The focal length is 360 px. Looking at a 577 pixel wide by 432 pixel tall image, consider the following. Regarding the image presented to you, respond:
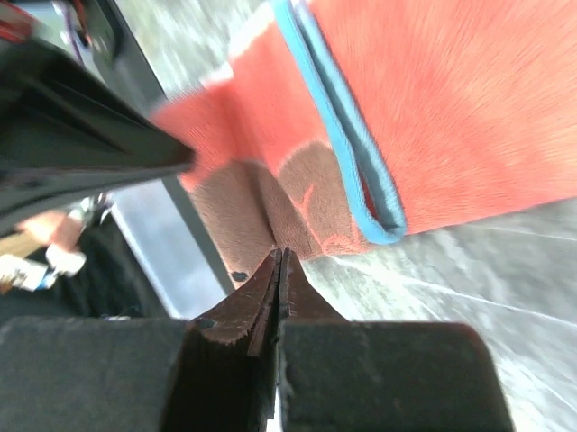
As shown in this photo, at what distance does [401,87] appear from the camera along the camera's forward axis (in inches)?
5.62

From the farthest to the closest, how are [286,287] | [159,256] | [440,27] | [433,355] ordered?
1. [159,256]
2. [440,27]
3. [286,287]
4. [433,355]

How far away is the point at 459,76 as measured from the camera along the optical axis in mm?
126

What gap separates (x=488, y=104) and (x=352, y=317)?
179 mm

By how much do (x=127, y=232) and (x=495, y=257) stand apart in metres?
0.76

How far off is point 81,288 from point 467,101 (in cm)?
107.0

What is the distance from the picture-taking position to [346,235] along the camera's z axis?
0.20 metres

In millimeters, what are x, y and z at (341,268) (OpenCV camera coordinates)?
(31, 37, 242)

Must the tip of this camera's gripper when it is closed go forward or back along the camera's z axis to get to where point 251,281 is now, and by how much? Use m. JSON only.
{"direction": "back", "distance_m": 0.042}

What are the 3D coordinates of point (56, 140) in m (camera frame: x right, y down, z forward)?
(-0.102, -0.031, 0.150)

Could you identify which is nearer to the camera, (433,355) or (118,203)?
(433,355)

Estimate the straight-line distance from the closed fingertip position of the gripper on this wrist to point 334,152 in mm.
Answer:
59

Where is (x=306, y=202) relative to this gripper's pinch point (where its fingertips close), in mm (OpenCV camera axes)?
(11, -25, 60)

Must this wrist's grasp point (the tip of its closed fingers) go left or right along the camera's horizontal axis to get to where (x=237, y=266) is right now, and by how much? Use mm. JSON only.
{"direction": "left", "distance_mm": 32}

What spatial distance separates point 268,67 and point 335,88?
45mm

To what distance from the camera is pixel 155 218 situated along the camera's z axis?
532mm

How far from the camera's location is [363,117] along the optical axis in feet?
0.53

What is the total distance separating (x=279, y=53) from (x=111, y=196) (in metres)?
0.66

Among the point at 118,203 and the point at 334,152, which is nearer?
the point at 334,152

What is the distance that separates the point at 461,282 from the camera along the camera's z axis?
0.17 meters

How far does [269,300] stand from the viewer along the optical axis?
0.09 m

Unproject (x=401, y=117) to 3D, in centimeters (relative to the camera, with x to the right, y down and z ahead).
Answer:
(4.4, -4.1, 14.8)

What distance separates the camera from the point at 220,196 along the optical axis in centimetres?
20.5

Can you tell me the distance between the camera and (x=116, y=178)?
16.7 centimetres

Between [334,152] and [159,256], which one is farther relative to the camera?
[159,256]

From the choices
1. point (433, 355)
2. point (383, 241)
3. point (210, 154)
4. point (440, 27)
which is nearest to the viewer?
point (433, 355)
